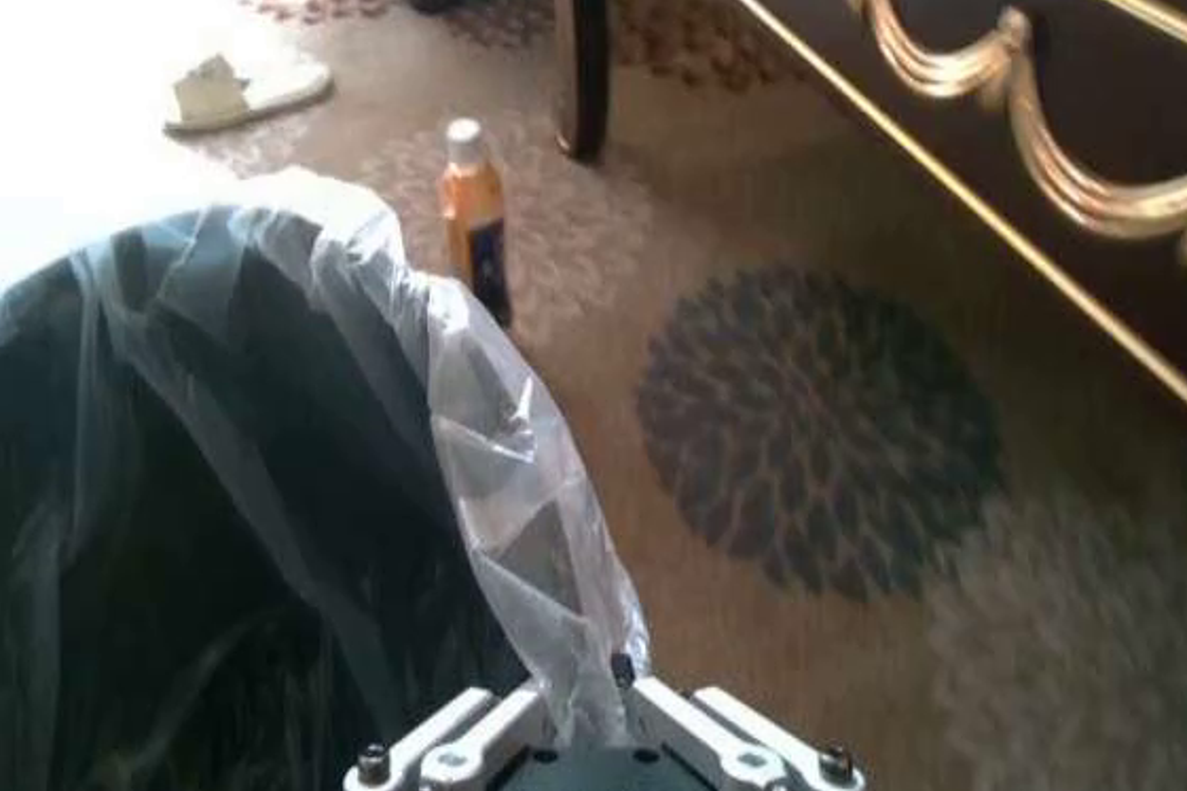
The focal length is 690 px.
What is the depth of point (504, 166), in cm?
100.6
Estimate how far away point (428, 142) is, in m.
1.053
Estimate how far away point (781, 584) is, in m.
0.611
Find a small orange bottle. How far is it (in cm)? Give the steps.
Position in the image: (468, 185)
Endpoints: (446, 225), (501, 221)
Span in the image = sqrt((501 - 446)^2 + (225 - 221)^2) = 55 px
True span ≈ 5.2 cm
Depth = focal length * true span / span in the image = 690 * 5.2 / 55 = 65.2 cm
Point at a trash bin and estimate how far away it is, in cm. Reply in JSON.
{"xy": [221, 487], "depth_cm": 20.4}
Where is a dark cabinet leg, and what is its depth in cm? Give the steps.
Position in the image: (591, 15)
Endpoints: (558, 43), (608, 41)
Span in the image = sqrt((608 - 558)^2 + (43 - 41)^2) = 50 px
True span ≈ 6.6 cm
Depth = focal length * true span / span in the image = 690 * 6.6 / 50 = 91.1 cm
